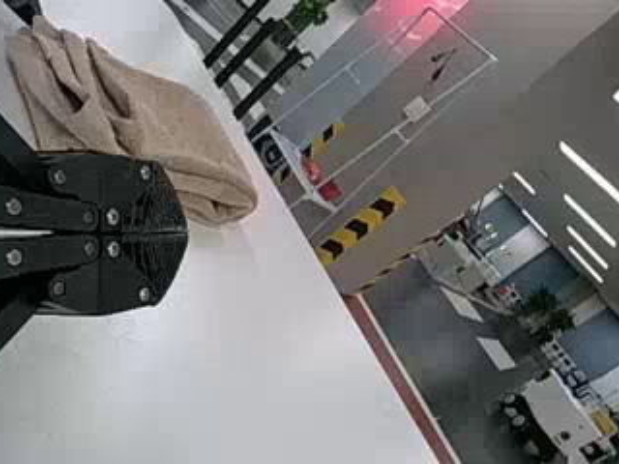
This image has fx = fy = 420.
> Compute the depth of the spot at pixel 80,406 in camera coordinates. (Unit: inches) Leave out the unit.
8.8
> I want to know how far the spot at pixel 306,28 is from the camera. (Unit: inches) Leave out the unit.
391.7
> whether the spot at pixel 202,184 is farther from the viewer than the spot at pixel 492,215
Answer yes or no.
no
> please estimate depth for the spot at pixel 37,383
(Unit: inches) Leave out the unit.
8.5
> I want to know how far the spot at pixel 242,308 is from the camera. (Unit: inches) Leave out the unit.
15.3
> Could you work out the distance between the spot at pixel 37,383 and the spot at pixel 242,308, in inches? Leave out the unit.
7.4
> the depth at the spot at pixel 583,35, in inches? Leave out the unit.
76.0
